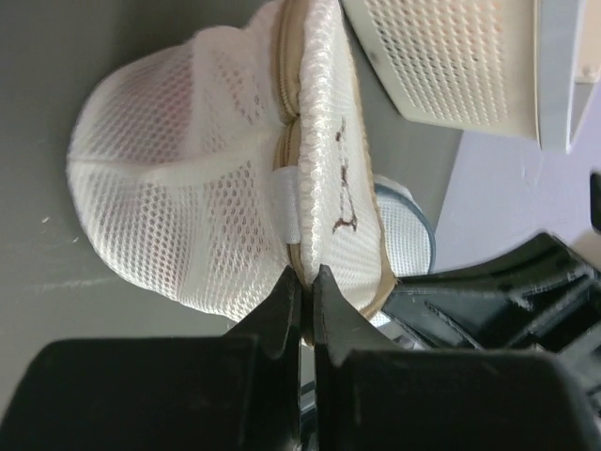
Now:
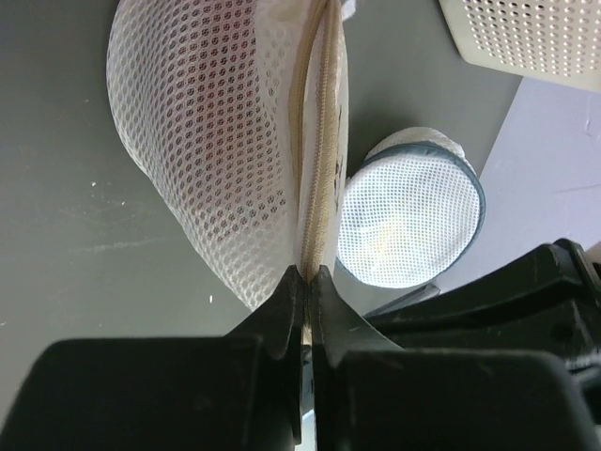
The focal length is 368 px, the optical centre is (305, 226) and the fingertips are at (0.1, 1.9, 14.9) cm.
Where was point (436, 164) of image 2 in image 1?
[384, 204]
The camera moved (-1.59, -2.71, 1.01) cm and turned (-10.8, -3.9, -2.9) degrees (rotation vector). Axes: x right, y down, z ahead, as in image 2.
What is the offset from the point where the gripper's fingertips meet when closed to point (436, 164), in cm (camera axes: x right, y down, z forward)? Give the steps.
In image 1: (384, 204)
Lens distortion: small
With the camera's turn undone = (384, 204) rotated by (10.8, 3.9, 2.9) degrees = (416, 137)
Shift in y = 137 − 164 = -27 px
Pixels from centre = 137 − 226 = -89 px
Depth = (focal length × move down − pixels from centre × move ahead) / shift = (368 × (-2.71) − (-89) × 1.01) / (-27) = (-997.28 − (-89.89)) / (-27) = -907.39 / (-27) = 33.6 cm
Right of the camera = (x − centre x) × depth / focal length = (436 − 305) × 33.6 / 368 = 12.0 cm
Down from the camera = (y − centre y) × depth / focal length = (164 − 226) × 33.6 / 368 = -5.7 cm
Offset = (right, down, depth) − fingertips = (12.0, -5.7, 33.6) − (0.1, 1.9, 14.9) = (11.9, -7.6, 18.7) cm
Is that point where the fingertips would close? no
